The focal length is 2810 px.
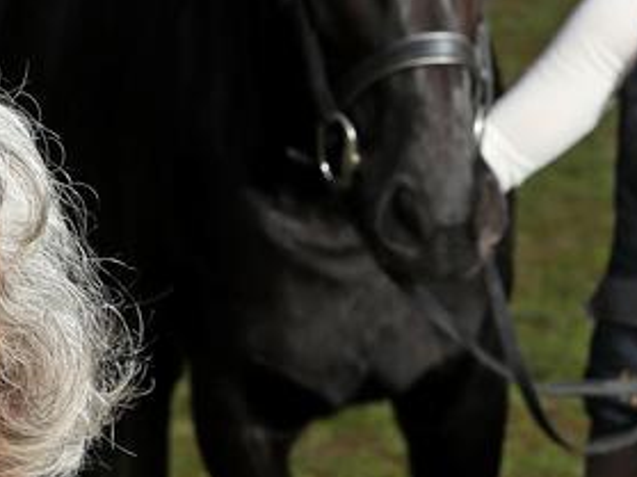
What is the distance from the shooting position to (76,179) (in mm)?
5651

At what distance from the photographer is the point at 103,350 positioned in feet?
9.22

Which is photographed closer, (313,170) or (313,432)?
(313,170)

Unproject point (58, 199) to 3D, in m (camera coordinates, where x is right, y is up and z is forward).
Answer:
(-0.25, 0.04, 2.67)

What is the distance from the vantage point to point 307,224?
482cm

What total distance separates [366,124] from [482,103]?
0.19 m

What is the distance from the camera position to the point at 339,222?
4803mm

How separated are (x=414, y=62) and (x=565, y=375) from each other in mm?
4193

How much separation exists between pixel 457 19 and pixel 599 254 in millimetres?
5679

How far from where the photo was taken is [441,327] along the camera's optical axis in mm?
4796

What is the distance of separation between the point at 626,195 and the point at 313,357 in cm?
72

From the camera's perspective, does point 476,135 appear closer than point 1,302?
No

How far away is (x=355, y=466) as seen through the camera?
7736 millimetres

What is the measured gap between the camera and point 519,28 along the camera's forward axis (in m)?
14.4

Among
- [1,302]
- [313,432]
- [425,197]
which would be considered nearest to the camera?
[1,302]

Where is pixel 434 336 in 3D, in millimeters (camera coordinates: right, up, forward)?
(202, -171, 4893)

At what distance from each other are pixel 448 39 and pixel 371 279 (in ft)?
1.74

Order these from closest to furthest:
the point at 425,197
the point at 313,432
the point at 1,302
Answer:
1. the point at 1,302
2. the point at 425,197
3. the point at 313,432

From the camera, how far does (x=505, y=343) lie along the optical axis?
4792mm

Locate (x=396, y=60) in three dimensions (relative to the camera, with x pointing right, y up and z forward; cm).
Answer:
(12, 28, 446)

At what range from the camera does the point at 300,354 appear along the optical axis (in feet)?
16.0

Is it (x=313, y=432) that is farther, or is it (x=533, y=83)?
(x=313, y=432)

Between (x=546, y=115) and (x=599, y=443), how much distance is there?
524mm
